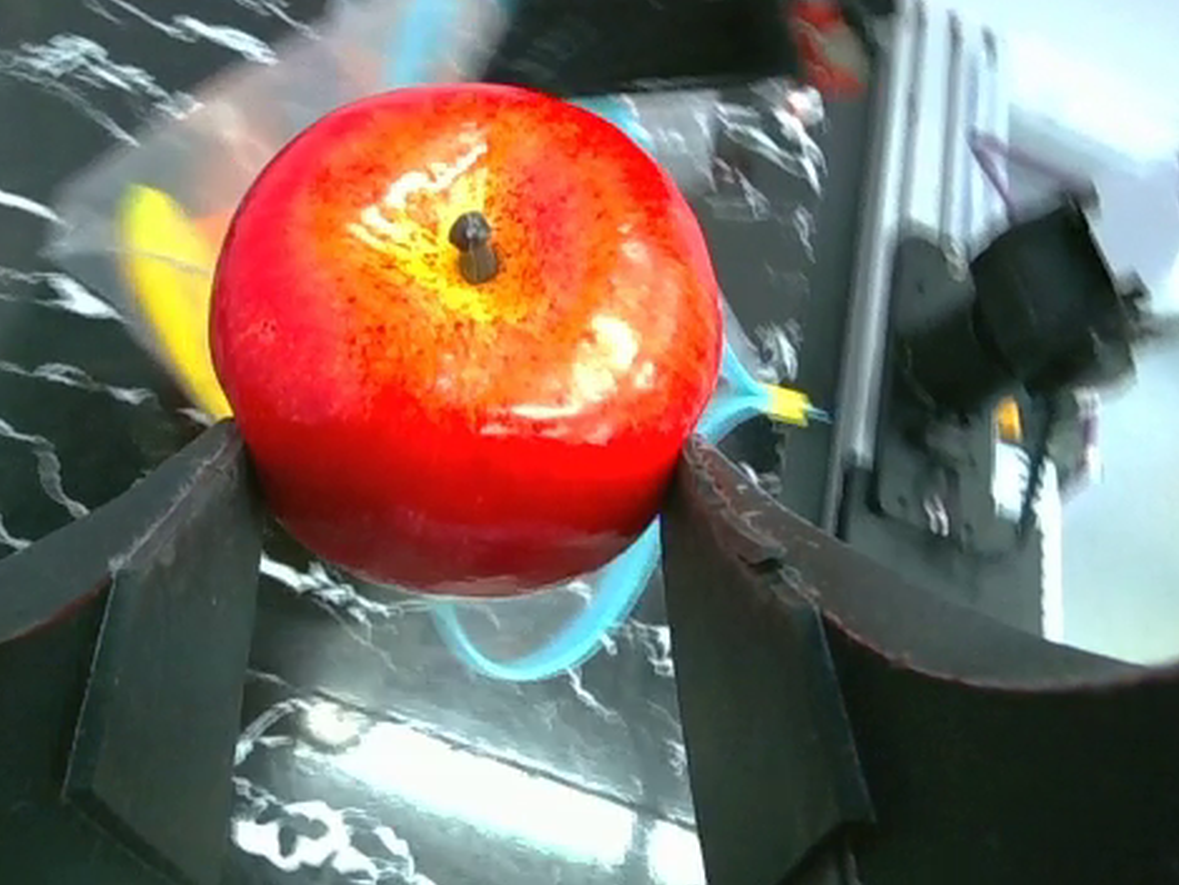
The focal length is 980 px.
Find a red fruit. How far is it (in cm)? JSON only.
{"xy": [462, 434], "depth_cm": 11.7}
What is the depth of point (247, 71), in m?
0.538
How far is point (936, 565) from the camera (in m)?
0.513
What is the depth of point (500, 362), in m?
0.119
